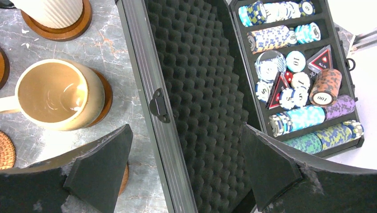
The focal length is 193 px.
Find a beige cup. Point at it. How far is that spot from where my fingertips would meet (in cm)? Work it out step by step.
Where the fingertips would meet: pixel (185, 128), depth ≈ 15.0 cm
Beige cup: pixel (55, 95), depth ≈ 29.3 cm
Ahead = object depth - fingertip depth = 29.3 - 15.0 = 14.3 cm
Right of the fingertips ≈ -20.2 cm
Down from the fingertips ≈ -3.5 cm
Distance = sqrt(ahead^2 + right^2 + down^2) = sqrt(14.3^2 + (-20.2)^2 + (-3.5)^2) = 25.0 cm
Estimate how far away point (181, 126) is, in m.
0.217
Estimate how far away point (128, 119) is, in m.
0.349
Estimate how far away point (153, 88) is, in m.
0.186
